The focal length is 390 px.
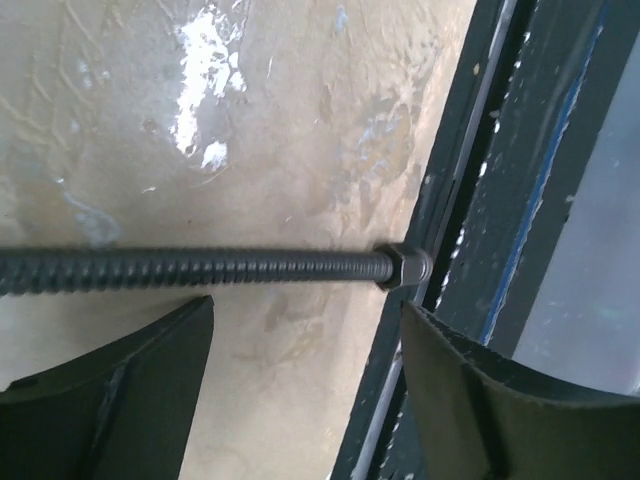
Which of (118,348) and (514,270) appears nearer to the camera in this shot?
(118,348)

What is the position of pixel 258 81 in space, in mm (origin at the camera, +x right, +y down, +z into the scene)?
(-24, -57, 136)

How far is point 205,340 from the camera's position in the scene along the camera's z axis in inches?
5.43

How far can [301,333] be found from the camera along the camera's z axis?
184 mm

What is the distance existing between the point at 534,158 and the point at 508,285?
86 millimetres

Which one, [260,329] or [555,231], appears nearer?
[260,329]

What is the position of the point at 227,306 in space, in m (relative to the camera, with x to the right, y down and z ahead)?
(-0.040, 0.026, 0.157)

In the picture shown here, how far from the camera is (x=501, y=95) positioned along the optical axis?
0.211m

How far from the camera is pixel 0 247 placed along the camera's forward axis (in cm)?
10.9

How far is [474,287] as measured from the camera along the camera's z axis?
0.815 feet

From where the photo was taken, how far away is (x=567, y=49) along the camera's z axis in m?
0.223

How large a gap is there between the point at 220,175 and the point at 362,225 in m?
0.073

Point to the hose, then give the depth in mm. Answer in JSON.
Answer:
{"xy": [201, 268], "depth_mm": 137}

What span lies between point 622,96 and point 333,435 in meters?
0.301

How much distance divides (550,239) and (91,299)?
28.3 cm

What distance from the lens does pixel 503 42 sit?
0.207 meters

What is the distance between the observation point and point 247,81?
0.439 feet

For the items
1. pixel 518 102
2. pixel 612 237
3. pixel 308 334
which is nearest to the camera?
pixel 308 334
